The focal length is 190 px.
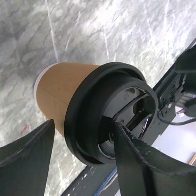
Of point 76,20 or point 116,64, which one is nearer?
point 116,64

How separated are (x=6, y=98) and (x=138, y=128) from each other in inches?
5.06

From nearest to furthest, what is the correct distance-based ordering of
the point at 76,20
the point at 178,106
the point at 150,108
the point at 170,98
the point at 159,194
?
the point at 159,194 → the point at 150,108 → the point at 76,20 → the point at 170,98 → the point at 178,106

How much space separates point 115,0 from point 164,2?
11.4 centimetres

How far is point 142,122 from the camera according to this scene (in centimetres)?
16.5

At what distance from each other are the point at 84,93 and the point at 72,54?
106 millimetres

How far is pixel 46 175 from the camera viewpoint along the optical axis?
12.7 cm

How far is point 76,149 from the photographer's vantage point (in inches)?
5.41

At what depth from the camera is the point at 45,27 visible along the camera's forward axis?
0.194 meters

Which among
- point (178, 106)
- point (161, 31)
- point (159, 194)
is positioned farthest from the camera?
point (178, 106)

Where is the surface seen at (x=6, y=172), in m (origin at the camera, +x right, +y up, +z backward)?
(-0.033, -0.027, -0.067)

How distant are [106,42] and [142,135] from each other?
137mm

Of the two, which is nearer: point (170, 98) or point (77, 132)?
point (77, 132)

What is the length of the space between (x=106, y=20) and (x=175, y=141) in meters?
0.399

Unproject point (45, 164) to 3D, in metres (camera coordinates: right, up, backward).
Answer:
(-0.034, -0.043, -0.123)

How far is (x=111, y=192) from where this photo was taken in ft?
1.199

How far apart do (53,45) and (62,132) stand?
0.103 m

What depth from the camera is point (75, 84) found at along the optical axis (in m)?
0.145

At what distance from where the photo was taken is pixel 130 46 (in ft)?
0.955

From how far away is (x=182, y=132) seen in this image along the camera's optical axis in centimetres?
53.6

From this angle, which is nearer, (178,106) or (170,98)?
(170,98)

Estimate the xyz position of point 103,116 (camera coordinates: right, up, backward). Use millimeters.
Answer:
(4, -13, -136)

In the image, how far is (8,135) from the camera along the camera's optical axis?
7.84 inches
